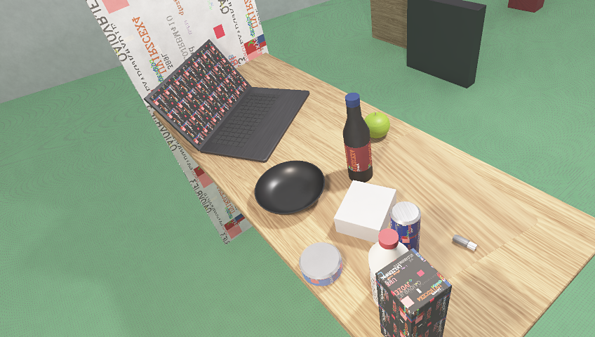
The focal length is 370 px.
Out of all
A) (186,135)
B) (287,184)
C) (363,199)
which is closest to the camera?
(363,199)

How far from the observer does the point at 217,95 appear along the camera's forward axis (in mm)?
1201

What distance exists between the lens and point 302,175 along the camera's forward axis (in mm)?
946

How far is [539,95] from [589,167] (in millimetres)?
627

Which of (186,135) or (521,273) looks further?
(186,135)

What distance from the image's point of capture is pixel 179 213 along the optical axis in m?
2.14

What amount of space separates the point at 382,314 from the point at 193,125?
2.550 ft

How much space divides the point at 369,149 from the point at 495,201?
0.941 feet

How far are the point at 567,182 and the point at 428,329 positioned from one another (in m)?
1.68

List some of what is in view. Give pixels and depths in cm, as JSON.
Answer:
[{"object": "plug", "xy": [464, 242], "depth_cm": 72.5}, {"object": "laptop", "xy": [224, 107], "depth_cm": 120.8}, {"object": "bottle", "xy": [357, 141], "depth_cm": 81.3}, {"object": "box", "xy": [365, 210], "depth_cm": 78.0}]

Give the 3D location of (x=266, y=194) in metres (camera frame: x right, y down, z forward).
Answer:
(-0.077, 0.063, 0.921)

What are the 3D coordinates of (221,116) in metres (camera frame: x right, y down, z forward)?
(-0.244, -0.167, 1.190)

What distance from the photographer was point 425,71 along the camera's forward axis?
2.65 metres

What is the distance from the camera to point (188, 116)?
1.11m

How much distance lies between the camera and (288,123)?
3.663ft

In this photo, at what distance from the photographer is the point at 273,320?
5.180ft

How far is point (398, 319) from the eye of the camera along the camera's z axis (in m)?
0.52

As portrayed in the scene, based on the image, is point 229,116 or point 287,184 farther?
point 229,116
